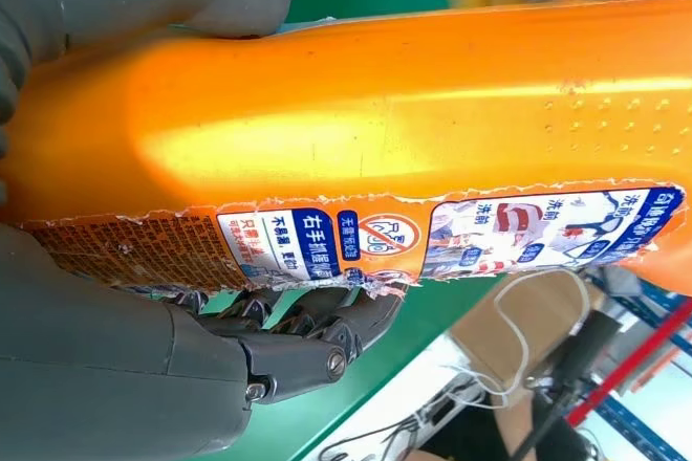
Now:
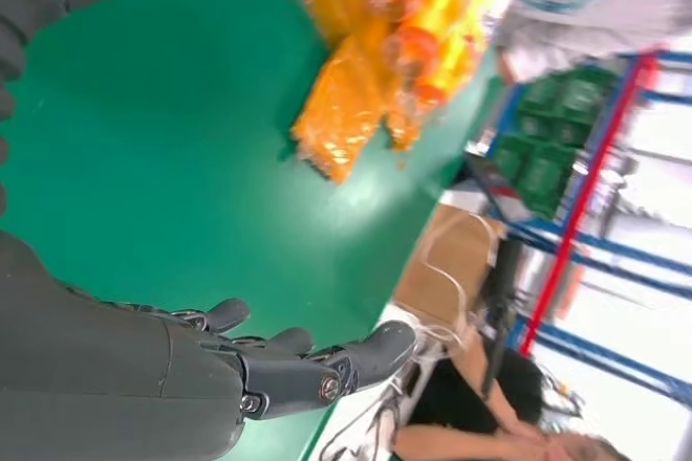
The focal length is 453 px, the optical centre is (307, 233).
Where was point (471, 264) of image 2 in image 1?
[549, 327]
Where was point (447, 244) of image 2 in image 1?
[528, 294]
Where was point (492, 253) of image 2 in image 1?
[579, 323]
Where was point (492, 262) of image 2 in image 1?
[574, 332]
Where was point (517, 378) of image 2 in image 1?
[558, 452]
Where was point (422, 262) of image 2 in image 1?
[493, 304]
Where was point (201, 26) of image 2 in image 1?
[320, 0]
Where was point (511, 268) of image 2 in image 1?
[594, 348]
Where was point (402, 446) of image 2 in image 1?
out of view
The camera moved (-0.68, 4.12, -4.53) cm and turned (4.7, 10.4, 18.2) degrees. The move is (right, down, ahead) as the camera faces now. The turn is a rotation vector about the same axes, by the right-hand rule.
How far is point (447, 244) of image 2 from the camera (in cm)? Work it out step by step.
In image 1: (528, 294)
Lens distortion: small
With the camera's turn undone = (528, 294) rotated by (-4.7, -10.4, -18.2) degrees = (449, 271)
Shift in y = 271 - 244 = 27 px
Pixels from centre = 271 - 233 = 38 px
Depth = (focal length · move down - pixels from centre · move ahead) / shift = (453 · 4.12 - 38 · (-4.53)) / 27 = (1866.36 - (-172.14)) / 27 = 2038.5 / 27 = 75.5 cm
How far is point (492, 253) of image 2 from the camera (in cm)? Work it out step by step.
In image 1: (579, 323)
Lens distortion: small
With the camera's turn undone = (579, 323) rotated by (-4.7, -10.4, -18.2) degrees = (499, 281)
Shift in y = 281 - 253 = 28 px
Pixels from centre = 281 - 233 = 48 px
Depth = (focal length · move down - pixels from centre · move ahead) / shift = (453 · 4.12 - 48 · (-4.53)) / 28 = (1866.36 - (-217.44)) / 28 = 2083.8 / 28 = 74.4 cm
